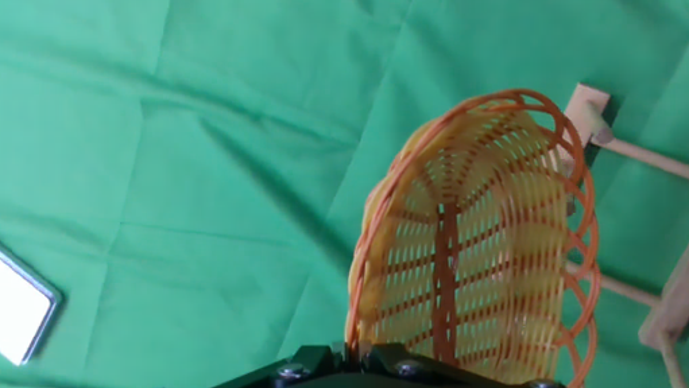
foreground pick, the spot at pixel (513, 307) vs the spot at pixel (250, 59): the spot at pixel (513, 307)
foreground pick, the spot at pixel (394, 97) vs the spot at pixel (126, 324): the spot at pixel (394, 97)
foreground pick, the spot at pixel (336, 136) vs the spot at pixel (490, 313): the spot at pixel (490, 313)
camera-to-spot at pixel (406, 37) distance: 17.2 inches
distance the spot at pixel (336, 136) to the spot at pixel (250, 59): 3.6 inches
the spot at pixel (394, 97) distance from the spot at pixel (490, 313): 9.6 inches
